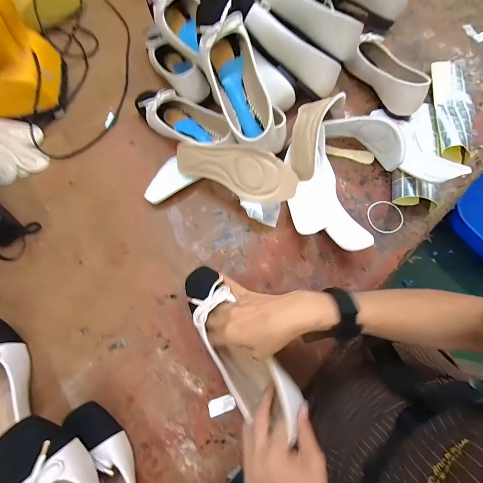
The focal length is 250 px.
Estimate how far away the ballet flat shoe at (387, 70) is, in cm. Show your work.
Edge pixels: (355, 49), (422, 103)
Real size across the view ~ 17.8 cm
Size in pixels = sqrt((422 - 355)**2 + (103 - 49)**2) = 86 px
Distance from the camera = focal length * real size / size in pixels = 250 * 17.8 / 86 = 51.7 cm
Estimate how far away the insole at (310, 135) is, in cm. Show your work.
Edge pixels: (339, 92), (301, 180)
Real size across the view ~ 17.1 cm
Size in pixels = sqrt((339 - 301)**2 + (180 - 92)**2) = 96 px
Distance from the camera = focal length * real size / size in pixels = 250 * 17.1 / 96 = 44.5 cm
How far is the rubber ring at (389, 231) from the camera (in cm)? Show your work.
Edge pixels: (366, 217), (403, 217)
Real size across the view ~ 6.9 cm
Size in pixels = 403 - 366 = 37 px
Distance from the camera = focal length * real size / size in pixels = 250 * 6.9 / 37 = 46.6 cm
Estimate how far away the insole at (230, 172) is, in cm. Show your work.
Edge pixels: (176, 149), (296, 189)
Real size across the view ~ 22.0 cm
Size in pixels = sqrt((296 - 176)**2 + (189 - 149)**2) = 126 px
Distance from the camera = focal length * real size / size in pixels = 250 * 22.0 / 126 = 43.7 cm
